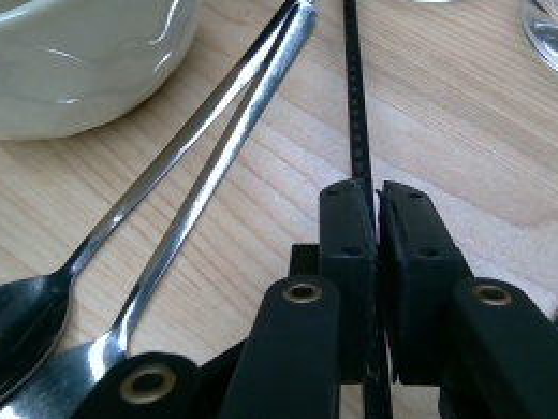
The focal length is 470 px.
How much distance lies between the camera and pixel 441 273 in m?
0.073

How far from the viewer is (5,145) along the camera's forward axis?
6.71 inches

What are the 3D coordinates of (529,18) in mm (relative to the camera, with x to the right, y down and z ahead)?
(90, -69, 158)

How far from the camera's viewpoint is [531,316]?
0.207 feet

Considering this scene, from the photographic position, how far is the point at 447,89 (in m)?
0.156

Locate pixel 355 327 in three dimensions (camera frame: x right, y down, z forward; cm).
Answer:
(1.3, 2.0, 7.9)

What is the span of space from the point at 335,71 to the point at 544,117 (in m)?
0.073

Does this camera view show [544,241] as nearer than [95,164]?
Yes

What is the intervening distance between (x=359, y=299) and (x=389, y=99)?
0.098 meters

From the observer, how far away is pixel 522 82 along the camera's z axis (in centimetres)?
15.3

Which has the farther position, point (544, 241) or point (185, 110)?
point (185, 110)

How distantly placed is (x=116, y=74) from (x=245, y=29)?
0.062 metres

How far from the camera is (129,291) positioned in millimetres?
140

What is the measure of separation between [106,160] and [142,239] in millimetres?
34

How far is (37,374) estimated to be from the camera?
4.98 inches

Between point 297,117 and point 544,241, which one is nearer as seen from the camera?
point 544,241

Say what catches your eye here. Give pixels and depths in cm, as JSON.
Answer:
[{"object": "single black chopstick", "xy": [357, 78], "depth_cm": 15.9}]

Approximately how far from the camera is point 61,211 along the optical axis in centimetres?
15.5
